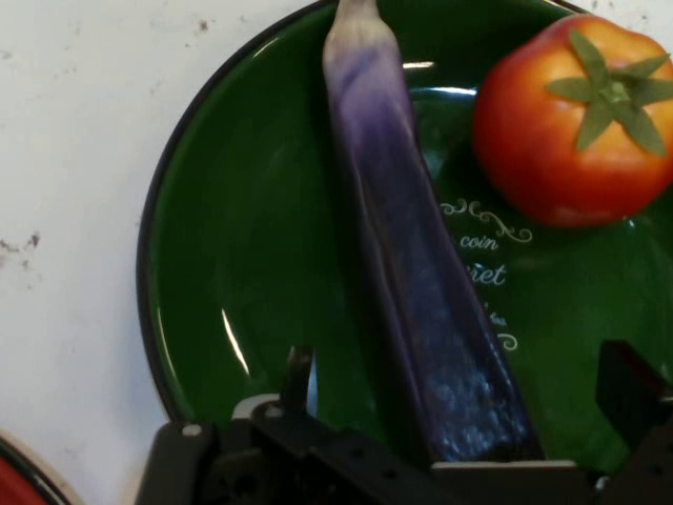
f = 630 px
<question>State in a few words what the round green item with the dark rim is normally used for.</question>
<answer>serving food</answer>
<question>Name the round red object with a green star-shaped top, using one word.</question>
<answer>tomato</answer>
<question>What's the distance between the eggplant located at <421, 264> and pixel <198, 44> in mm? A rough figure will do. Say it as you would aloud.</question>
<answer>one hundred forty-six millimetres</answer>
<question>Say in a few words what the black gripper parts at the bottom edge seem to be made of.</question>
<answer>black plastic or metal</answer>
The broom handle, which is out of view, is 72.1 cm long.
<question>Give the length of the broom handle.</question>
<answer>The broom handle is 72.1 cm long.</answer>
